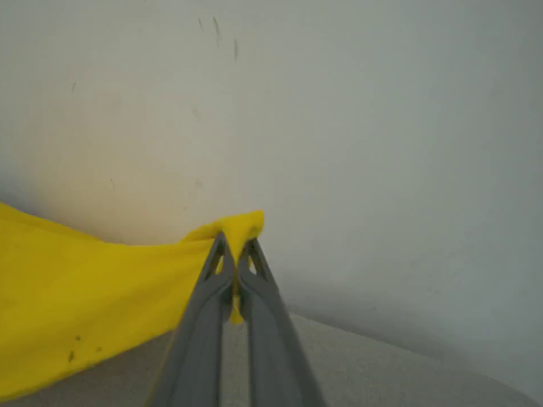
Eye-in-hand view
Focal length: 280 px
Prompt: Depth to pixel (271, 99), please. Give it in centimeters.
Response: Somewhere near 25.3cm.

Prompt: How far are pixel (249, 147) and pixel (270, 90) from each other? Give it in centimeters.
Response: Just about 6.2cm.

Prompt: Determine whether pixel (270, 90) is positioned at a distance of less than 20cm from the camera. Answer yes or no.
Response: No.

